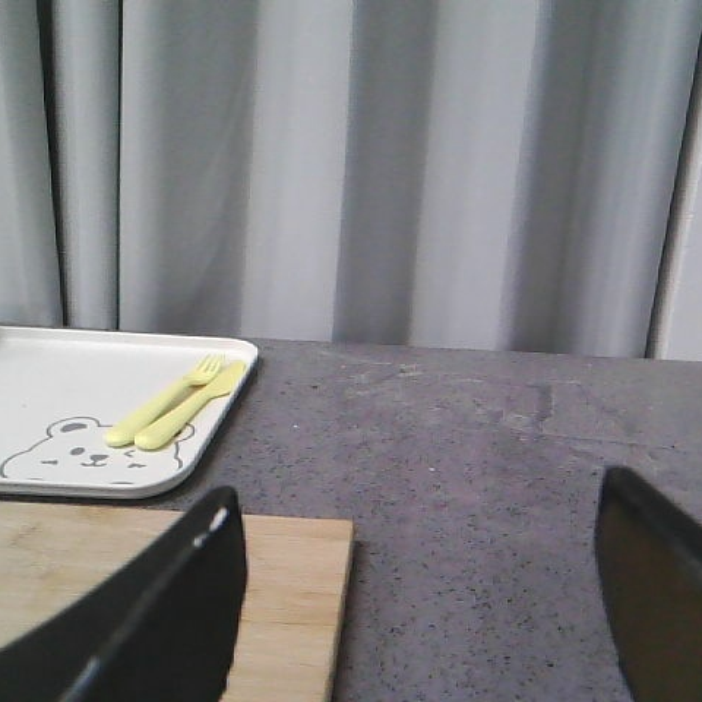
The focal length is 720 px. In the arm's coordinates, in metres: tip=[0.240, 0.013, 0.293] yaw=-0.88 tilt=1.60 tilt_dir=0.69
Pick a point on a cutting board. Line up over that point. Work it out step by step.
Cutting board: pixel (25, 559)
Where the gripper would land: below the picture
Gap right in the picture ≈ -0.199 m
Gap up in the picture ≈ 0.213 m
Picture right, in the arm's axes = (cos(yaw), sin(yaw)) = (cos(-0.88), sin(-0.88)) = (0.637, -0.771)
Picture up, in the arm's axes = (-sin(yaw), cos(yaw)) = (0.771, 0.637)
Move = gap right × picture right + gap up × picture up = -0.199 × (0.637, -0.771) + 0.213 × (0.771, 0.637) = (0.037, 0.289) m
Target = tip + move = (0.240, 0.013) + (0.037, 0.289) = (0.277, 0.302) m
Length of the move = √(0.037² + 0.289²) = 0.291 m
Lined up before the move (within 0.02 m)? 0.291 ≥ 0.02, so no
